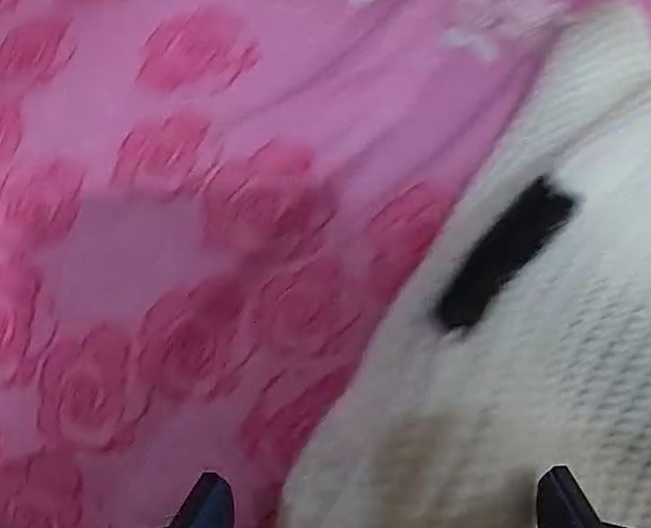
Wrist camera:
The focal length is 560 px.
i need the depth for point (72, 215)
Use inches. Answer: 6.2in
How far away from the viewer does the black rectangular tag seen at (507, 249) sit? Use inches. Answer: 5.8in
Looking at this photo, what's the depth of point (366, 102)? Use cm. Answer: 19.2cm
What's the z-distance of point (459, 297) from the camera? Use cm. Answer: 14.3cm
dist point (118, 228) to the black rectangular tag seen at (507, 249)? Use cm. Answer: 11.2cm
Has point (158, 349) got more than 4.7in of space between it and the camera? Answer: yes
